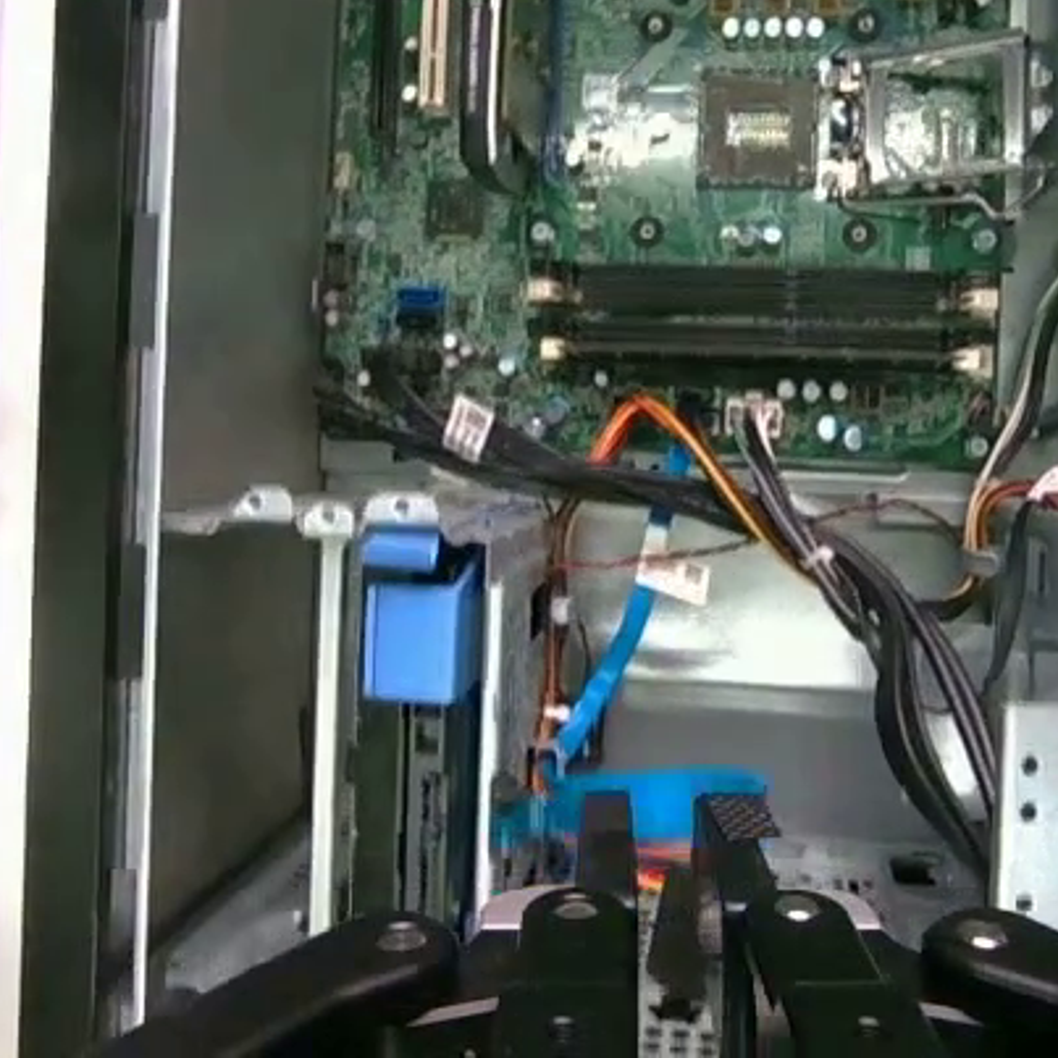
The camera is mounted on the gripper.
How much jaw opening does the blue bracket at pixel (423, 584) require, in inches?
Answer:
around 1.1 inches
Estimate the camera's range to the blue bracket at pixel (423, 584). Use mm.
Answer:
around 247 millimetres
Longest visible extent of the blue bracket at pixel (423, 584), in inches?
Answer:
around 1.6 inches
